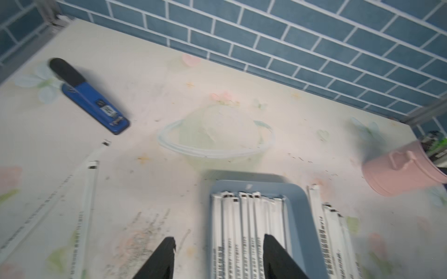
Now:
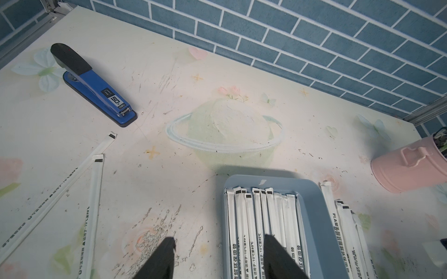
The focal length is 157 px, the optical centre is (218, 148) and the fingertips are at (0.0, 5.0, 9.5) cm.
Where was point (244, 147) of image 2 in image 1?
[234, 152]
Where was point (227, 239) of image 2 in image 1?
[212, 241]
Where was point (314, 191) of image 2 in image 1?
[300, 195]
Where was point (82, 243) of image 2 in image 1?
[74, 245]
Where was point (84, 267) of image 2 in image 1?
[77, 267]
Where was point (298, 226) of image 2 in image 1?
[283, 229]
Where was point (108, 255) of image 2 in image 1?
[99, 256]
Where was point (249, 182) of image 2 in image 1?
[236, 187]
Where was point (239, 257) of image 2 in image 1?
[223, 259]
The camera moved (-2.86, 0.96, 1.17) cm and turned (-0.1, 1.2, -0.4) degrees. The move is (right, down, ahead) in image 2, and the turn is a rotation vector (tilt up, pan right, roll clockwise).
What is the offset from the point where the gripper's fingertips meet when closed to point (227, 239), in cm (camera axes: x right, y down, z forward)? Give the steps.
In image 1: (212, 241)
Lens distortion: small
Corrected for the turn = (212, 241) rotated by (0.1, -1.2, 0.4) degrees = (208, 241)
Disparity in x = 208 − 227 = -19 px
Pixels from centre = 208 − 218 = -10 px
Depth = (focal length × move right − pixels from centre × move ahead) ÷ disparity = (157 × (-2.86) − (-10) × 1.17) ÷ (-19) = (-449.02 − (-11.7)) ÷ (-19) = -437.32 ÷ (-19) = 23.0 cm
Right of the camera ≈ 1.3 cm
Down from the camera ≈ 12.4 cm
From the fingertips = (right, down, depth) − fingertips = (1.3, 12.4, 23.0) − (0.0, 5.0, 9.5) = (1.3, 7.4, 13.5) cm
Between the fingers? no
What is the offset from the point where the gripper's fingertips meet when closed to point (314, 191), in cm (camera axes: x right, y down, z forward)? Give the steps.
In image 1: (300, 195)
Lens distortion: small
Corrected for the turn = (300, 195) rotated by (0.1, -1.2, 0.4) degrees = (295, 195)
Disparity in x = 295 − 314 = -19 px
Pixels from centre = 295 − 218 = 77 px
Depth = (focal length × move right − pixels from centre × move ahead) ÷ disparity = (157 × (-2.86) − 77 × 1.17) ÷ (-19) = (-449.02 − 90.09) ÷ (-19) = -539.11 ÷ (-19) = 28.4 cm
Right of the camera ≈ 17.5 cm
Down from the camera ≈ 7.2 cm
From the fingertips = (right, down, depth) − fingertips = (17.5, 7.2, 28.4) − (0.0, 5.0, 9.5) = (17.5, 2.2, 18.9) cm
Between the fingers? no
